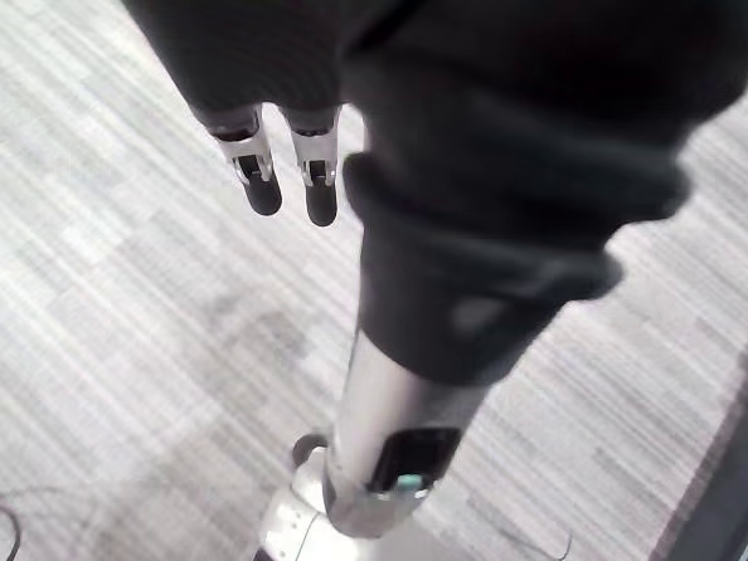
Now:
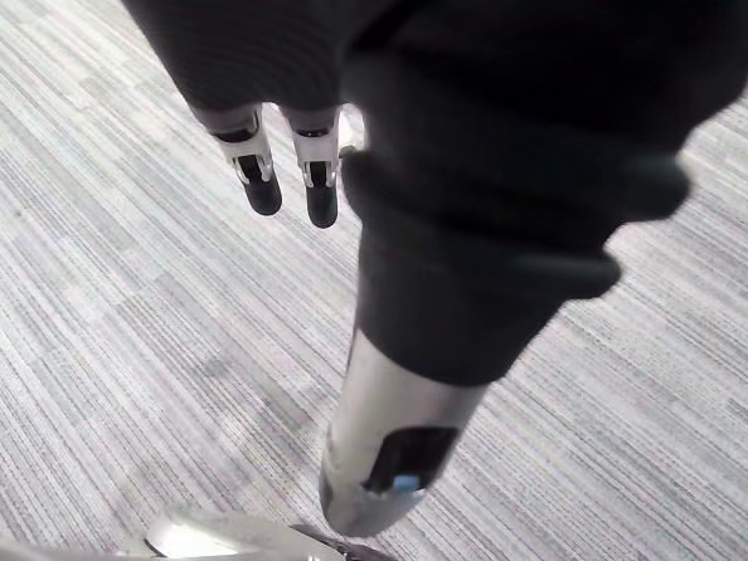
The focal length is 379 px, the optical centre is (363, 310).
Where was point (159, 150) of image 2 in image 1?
[128, 65]
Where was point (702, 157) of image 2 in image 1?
hidden
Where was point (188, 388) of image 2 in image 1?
[201, 324]
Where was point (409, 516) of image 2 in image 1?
hidden
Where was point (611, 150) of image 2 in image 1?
on the gripper
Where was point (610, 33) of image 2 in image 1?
on the gripper
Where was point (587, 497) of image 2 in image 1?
[555, 403]
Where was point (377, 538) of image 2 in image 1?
hidden
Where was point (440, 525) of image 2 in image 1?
hidden
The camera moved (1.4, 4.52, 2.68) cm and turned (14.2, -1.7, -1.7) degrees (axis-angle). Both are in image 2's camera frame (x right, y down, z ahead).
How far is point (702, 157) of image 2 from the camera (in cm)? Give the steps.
In image 1: hidden, so can't triangulate
Depth ~ 83.1 cm
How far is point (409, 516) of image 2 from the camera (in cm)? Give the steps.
In image 1: hidden, so can't triangulate
Depth ~ 45.9 cm
